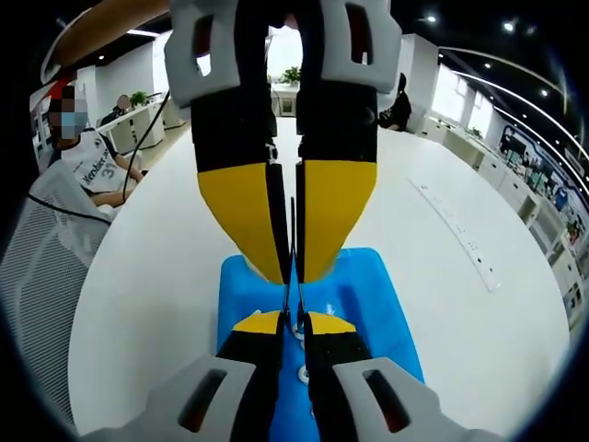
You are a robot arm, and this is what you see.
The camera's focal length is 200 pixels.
Under 100 millimetres from the camera, pixel (310, 241)? yes
Pixel (174, 352) and pixel (404, 257): which one is nearer to the camera? pixel (174, 352)
please estimate depth for pixel (277, 264)
I need it in millimeters. Roughly is fine. Leave out the unit. 68
Which one is deeper in the image, pixel (363, 166) or pixel (203, 268)? pixel (203, 268)
Quick one: depth of pixel (231, 333)? I need it in millimeters. Roughly is fine. Leave out the unit. 77
